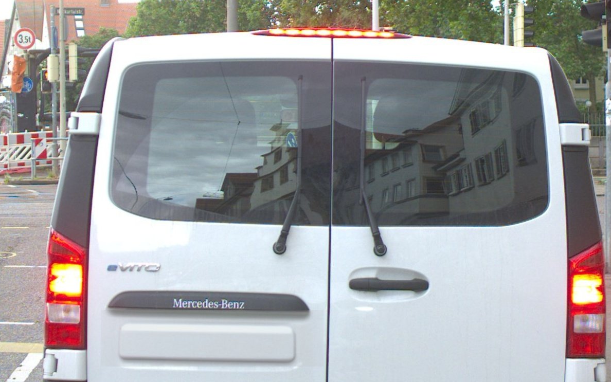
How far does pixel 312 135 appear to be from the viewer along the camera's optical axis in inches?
214

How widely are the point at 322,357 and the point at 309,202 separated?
1.57ft

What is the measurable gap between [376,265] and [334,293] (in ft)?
0.53

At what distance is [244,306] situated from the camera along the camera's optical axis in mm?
5451

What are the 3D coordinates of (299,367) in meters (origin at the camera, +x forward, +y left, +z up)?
(5.46, 0.02, -0.55)

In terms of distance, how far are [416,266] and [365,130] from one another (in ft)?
1.49

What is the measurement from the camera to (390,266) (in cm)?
545

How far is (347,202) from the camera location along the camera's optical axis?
543 centimetres

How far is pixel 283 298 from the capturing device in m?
5.44

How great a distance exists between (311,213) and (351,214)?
4.8 inches

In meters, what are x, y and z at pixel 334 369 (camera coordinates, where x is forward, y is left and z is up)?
(5.45, -0.09, -0.55)

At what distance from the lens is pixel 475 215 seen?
18.0ft

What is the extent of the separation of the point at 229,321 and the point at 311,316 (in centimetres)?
25

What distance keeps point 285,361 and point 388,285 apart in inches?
15.7

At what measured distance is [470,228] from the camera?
5.55 m

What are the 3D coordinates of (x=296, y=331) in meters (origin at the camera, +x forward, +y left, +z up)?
(5.48, 0.03, -0.43)

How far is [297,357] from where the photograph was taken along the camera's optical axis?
541 cm

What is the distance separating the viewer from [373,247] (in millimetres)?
5445
